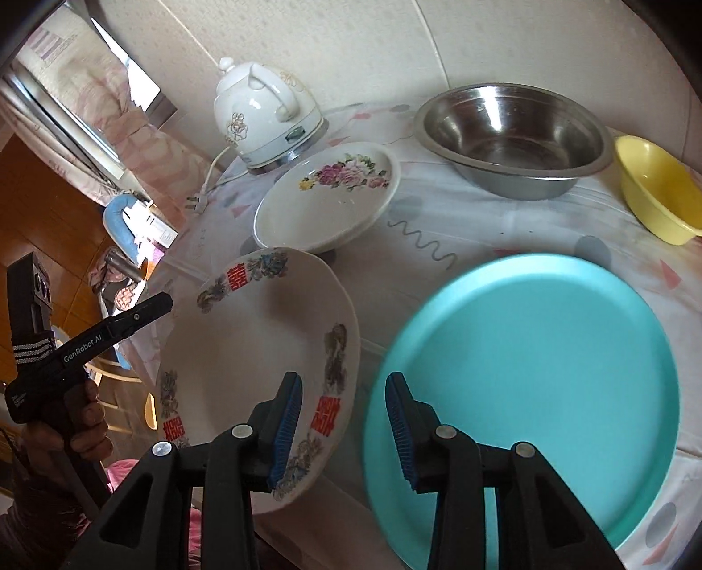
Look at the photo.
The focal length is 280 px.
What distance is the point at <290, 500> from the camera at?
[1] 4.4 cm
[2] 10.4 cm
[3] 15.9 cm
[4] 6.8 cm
[2]
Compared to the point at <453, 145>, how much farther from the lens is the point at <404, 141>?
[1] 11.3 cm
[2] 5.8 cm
[2]
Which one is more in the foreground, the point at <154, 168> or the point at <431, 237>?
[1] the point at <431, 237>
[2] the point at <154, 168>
[1]
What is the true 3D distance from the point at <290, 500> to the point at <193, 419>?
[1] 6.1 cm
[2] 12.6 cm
[2]
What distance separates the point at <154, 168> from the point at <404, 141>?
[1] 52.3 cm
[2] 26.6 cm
[1]
